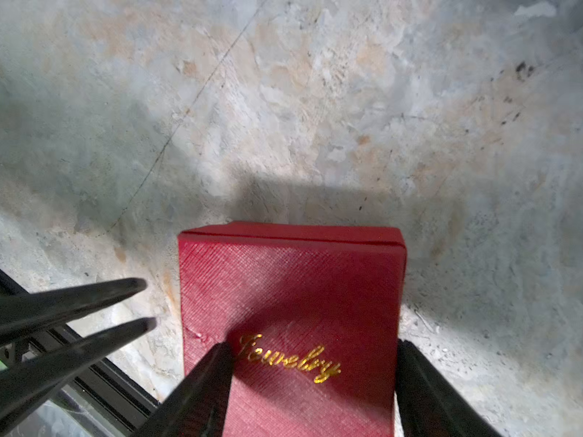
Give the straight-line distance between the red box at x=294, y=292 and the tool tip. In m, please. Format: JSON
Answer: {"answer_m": 0.028}
